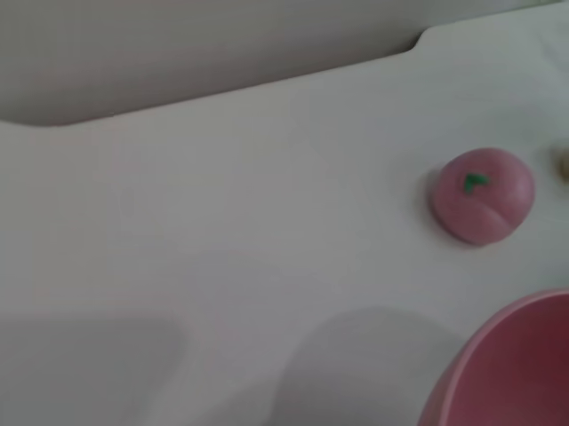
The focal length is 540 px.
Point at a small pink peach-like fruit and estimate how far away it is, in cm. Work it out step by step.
Position in the image: (484, 195)
Opposite edges: (447, 230), (519, 159)
Size in the image = √((519 - 447)² + (230 - 159)²) = 101 px
Actual size ≈ 6.5 cm
Distance = focal length × actual size / size in the image = 540 × 6.5 / 101 = 34.8 cm
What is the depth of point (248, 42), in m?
0.398
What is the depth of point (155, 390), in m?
0.261
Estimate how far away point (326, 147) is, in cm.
38.6
